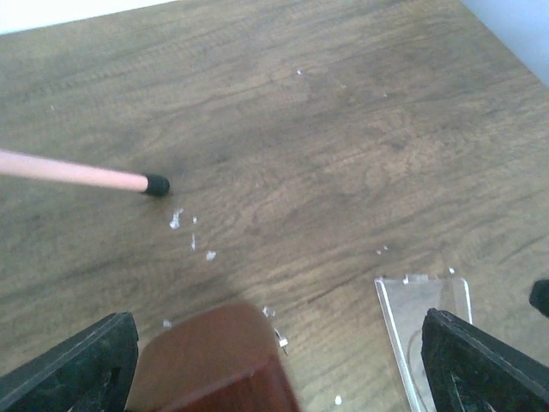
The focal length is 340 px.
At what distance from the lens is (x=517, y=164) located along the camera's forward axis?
0.373m

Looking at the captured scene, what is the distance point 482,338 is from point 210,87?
0.356 meters

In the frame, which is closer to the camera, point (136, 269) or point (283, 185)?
point (136, 269)

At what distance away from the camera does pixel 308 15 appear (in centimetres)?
43.7

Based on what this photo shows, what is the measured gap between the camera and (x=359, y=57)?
1.362 ft

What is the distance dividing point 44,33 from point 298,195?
0.339 m

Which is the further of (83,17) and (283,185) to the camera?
(83,17)

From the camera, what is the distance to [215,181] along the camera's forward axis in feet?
1.048

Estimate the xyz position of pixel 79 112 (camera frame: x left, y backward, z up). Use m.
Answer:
(0.199, -0.334, 0.097)

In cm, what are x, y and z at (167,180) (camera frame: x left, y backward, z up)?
(10.3, -31.4, 2.6)

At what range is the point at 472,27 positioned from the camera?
0.469 meters

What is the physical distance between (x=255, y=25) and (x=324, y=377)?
15.70 inches

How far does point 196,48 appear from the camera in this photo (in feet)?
1.276

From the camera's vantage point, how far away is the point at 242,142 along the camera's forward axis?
342 mm

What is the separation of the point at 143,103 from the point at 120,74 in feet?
0.160

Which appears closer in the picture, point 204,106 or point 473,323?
point 473,323

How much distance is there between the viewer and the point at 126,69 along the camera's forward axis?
14.33 inches
